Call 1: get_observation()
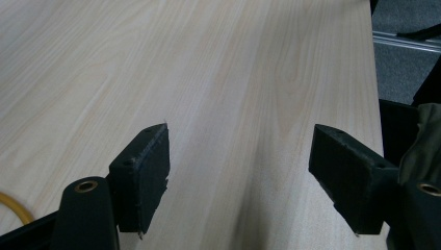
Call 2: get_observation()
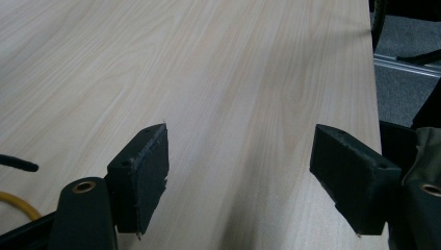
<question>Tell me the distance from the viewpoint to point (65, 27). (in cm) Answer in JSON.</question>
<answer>{"answer_cm": 27.1}</answer>
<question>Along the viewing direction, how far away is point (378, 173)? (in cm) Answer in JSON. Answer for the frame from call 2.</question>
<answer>{"answer_cm": 6.8}</answer>
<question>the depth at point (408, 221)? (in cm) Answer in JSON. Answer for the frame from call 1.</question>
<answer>{"answer_cm": 6.0}</answer>
